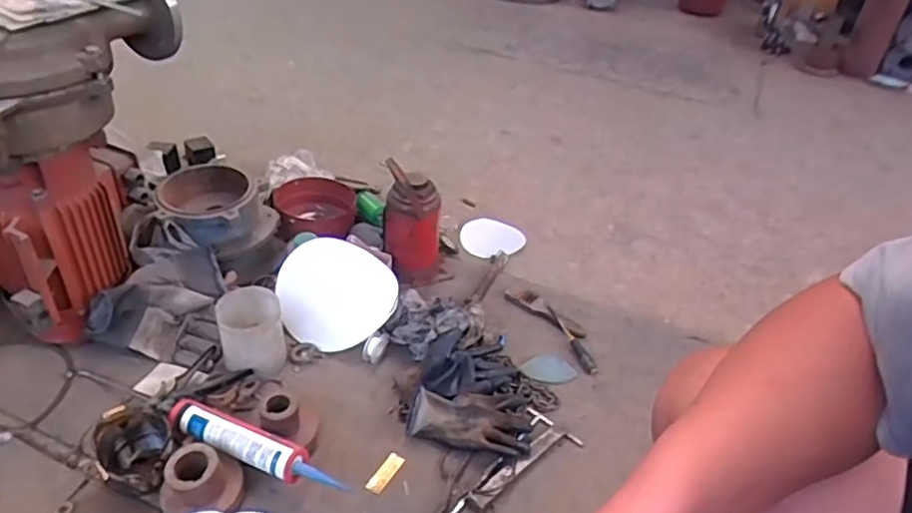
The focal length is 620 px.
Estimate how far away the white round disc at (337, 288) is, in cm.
130.1
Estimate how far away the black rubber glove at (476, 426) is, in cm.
107.9
